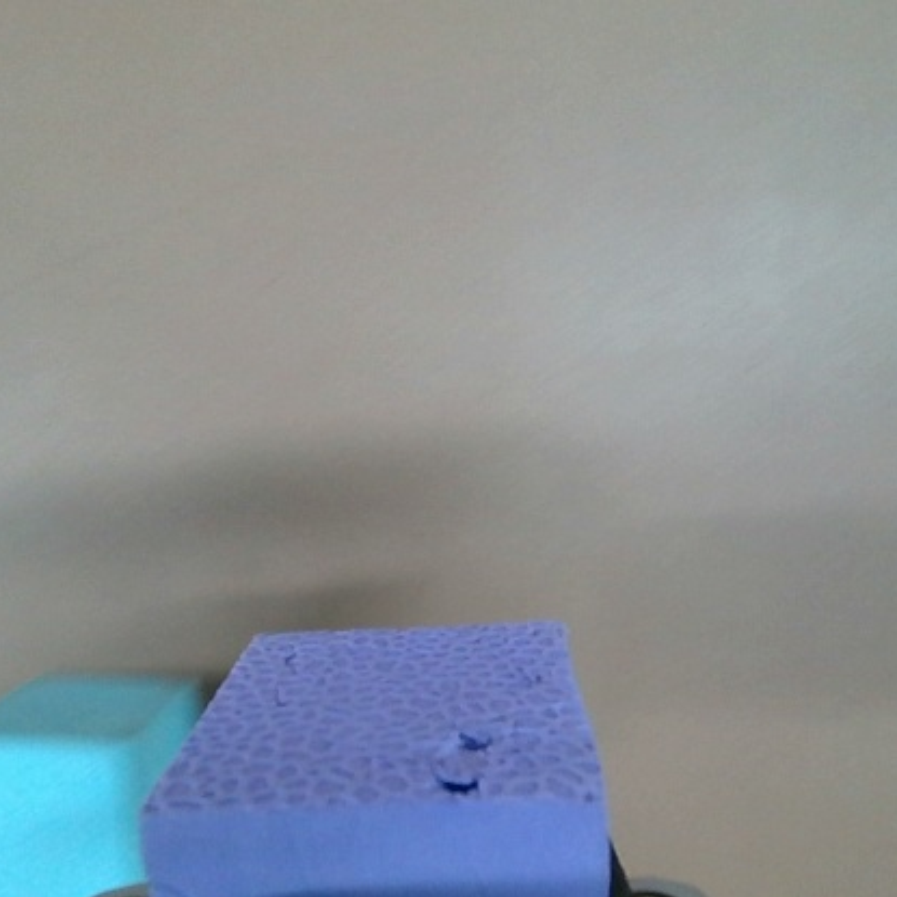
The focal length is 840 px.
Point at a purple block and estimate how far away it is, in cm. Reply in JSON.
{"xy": [375, 826], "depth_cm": 10.6}
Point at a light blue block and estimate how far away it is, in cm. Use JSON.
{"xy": [33, 787], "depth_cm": 24.3}
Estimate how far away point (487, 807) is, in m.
0.106
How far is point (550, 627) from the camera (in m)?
0.161
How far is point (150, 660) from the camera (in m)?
0.300
